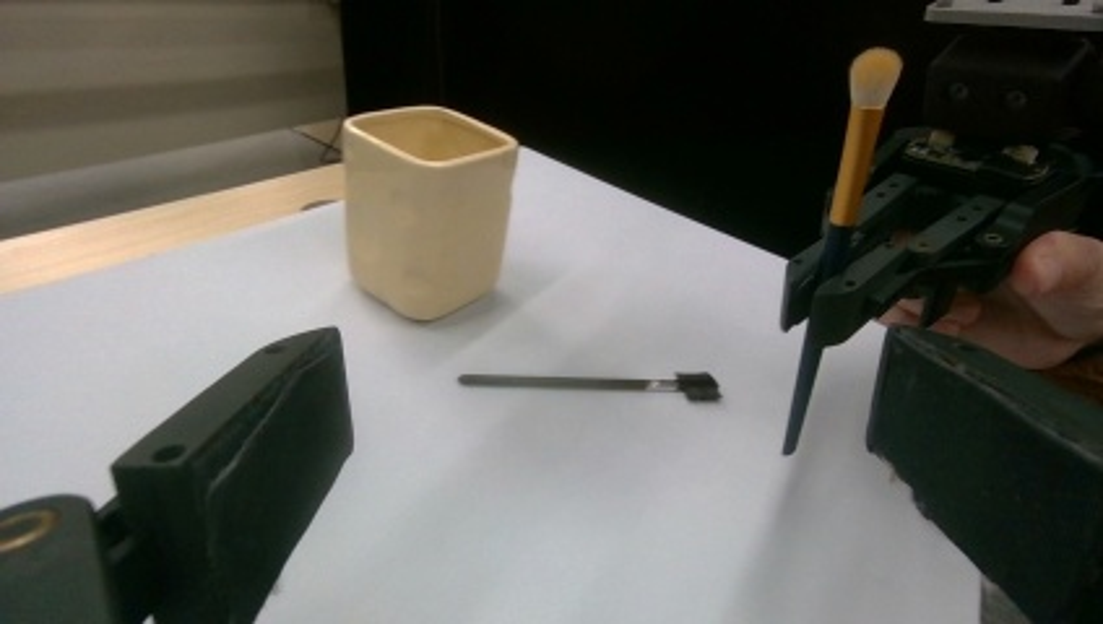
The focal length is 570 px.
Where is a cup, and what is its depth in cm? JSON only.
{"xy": [404, 240], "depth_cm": 31.8}
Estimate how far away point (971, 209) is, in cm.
20.1
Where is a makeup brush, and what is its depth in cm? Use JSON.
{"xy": [875, 68], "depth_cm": 14.3}
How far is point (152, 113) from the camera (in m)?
1.270
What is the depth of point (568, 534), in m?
0.257
